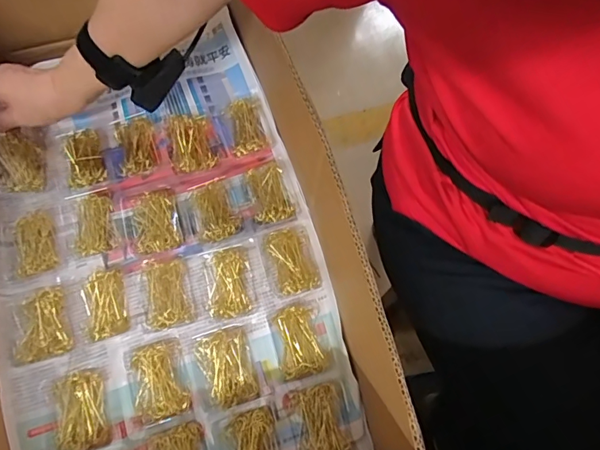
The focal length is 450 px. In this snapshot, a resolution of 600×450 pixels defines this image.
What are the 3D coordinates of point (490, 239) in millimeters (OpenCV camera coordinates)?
(165, 12, 389)

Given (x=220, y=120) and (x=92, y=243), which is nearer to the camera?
(x=92, y=243)

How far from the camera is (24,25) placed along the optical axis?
56.7 centimetres

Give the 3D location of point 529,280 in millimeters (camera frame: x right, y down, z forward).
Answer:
(205, 50, 402)

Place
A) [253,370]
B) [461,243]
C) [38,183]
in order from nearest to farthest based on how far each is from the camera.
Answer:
[461,243] → [253,370] → [38,183]

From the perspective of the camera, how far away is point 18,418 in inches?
17.23

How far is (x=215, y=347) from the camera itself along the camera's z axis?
1.489 ft

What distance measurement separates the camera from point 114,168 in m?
0.54

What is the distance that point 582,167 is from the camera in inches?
9.31

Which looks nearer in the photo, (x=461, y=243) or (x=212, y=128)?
(x=461, y=243)

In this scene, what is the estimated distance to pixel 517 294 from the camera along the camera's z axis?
0.41 m

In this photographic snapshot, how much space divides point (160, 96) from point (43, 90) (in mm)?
113

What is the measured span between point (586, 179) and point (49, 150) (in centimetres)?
56.5

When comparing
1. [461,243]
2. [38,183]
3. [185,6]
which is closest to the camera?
[185,6]

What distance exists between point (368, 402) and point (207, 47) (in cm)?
47.6

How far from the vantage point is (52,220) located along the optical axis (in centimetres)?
51.7

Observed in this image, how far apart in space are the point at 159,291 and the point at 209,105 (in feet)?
0.81

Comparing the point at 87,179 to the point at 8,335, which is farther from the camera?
the point at 87,179

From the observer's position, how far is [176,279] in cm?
48.4

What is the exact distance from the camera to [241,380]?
1.492 feet

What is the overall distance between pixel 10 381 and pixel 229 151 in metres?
0.34

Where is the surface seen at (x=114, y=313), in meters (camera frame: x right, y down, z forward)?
(-0.195, 0.093, 0.472)

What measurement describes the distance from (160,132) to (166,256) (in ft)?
0.53
